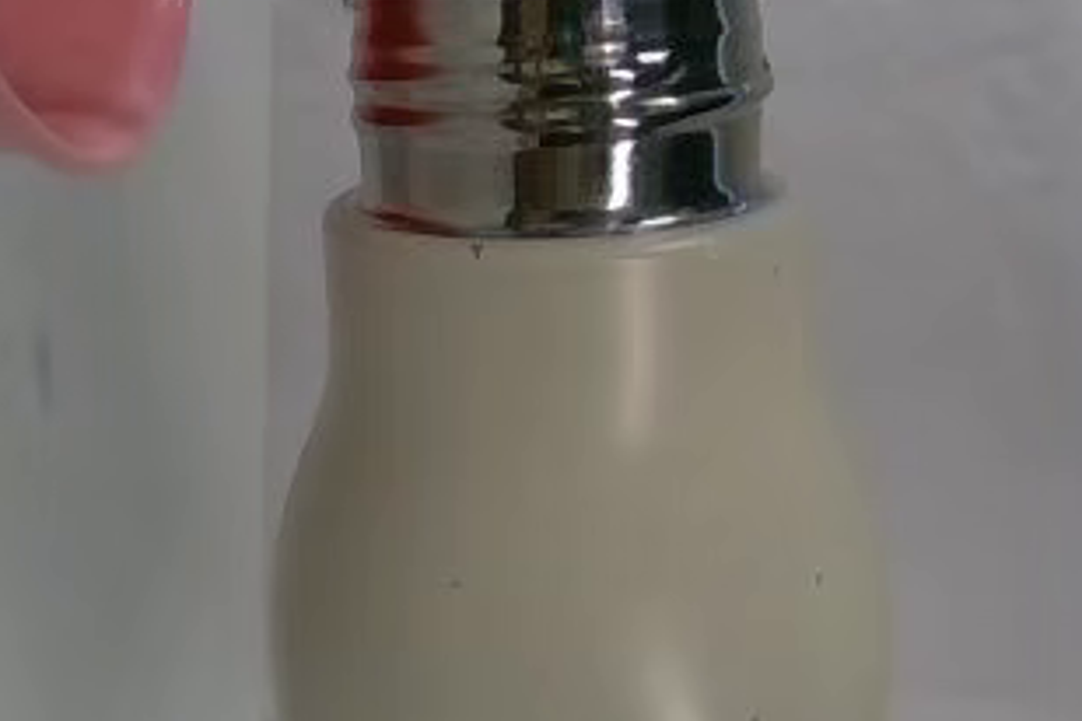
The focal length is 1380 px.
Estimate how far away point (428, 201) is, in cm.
12.3
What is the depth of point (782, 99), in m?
0.53
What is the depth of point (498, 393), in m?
0.12
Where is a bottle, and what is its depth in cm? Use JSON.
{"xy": [579, 600], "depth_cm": 12.2}
